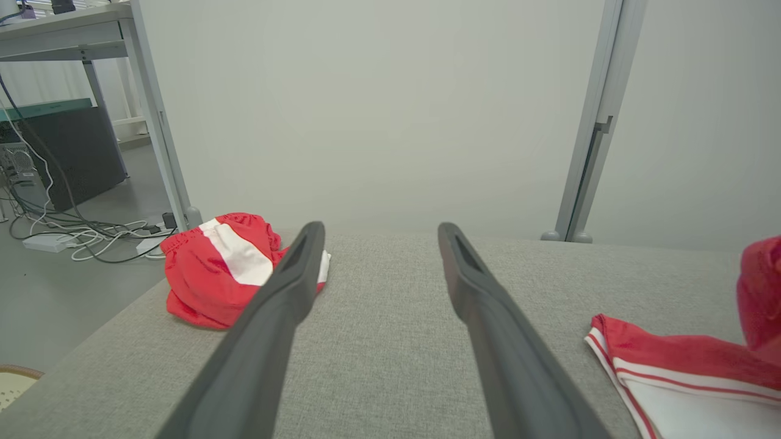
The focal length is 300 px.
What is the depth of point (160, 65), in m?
0.69
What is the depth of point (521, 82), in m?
0.58
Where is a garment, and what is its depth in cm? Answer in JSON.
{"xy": [223, 256], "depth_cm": 29.0}
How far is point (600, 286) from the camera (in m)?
0.31
